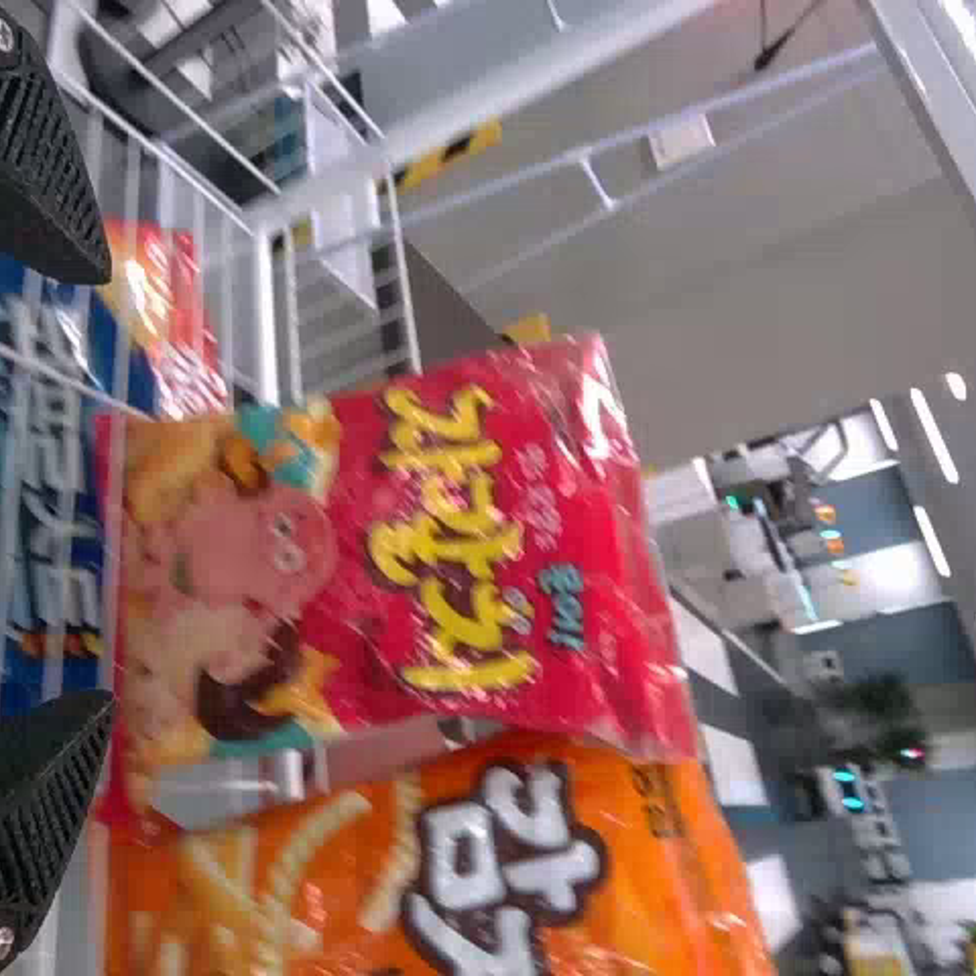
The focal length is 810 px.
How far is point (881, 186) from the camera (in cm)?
138.8
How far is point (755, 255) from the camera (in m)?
1.479
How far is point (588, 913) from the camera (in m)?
0.250
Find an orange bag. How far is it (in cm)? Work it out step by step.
Location: (531, 855)
Edge pixels: (110, 853), (735, 853)
Span in the image = 735 − 110 = 625 px
Actual span ≈ 21.7 cm
Depth = focal length × actual span ÷ span in the image = 810 × 21.7 ÷ 625 = 28.1 cm
